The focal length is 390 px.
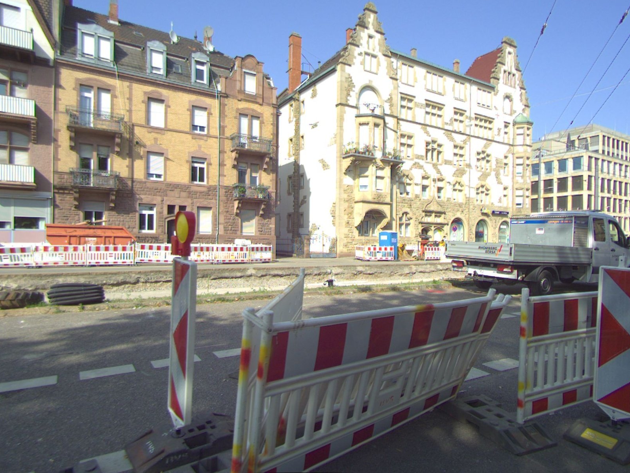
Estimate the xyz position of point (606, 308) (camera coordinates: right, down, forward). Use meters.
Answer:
(2.23, 0.53, 3.04)

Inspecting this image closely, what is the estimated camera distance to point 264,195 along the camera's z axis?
97.4ft

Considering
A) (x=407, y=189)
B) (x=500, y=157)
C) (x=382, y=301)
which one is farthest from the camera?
(x=500, y=157)

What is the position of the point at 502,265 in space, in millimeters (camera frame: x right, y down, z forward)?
(4640, 685, 9738)

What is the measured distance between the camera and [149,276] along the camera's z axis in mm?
14489

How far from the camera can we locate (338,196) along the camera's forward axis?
3325 centimetres

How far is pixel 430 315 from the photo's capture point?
7120 millimetres

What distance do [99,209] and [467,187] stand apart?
36129 mm

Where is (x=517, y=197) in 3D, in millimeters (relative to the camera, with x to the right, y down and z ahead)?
(24249, -4487, 47279)

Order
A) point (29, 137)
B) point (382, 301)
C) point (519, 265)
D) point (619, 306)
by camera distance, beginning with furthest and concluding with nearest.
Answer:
point (29, 137) > point (519, 265) > point (382, 301) > point (619, 306)

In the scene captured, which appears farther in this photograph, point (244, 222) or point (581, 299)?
point (244, 222)

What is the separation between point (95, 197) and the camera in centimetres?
2386

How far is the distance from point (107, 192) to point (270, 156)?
11861 millimetres

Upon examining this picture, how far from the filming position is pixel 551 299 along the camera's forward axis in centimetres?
325

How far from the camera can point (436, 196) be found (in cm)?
4080

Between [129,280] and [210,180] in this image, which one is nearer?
[129,280]

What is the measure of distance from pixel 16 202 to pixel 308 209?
22573mm

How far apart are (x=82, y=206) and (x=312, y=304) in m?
21.6

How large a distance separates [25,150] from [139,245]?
9176 millimetres

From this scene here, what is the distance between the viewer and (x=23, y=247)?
17419mm

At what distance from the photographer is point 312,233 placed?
36.6m

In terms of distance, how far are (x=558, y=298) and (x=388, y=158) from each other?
3254cm

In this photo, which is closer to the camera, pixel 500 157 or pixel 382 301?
pixel 382 301
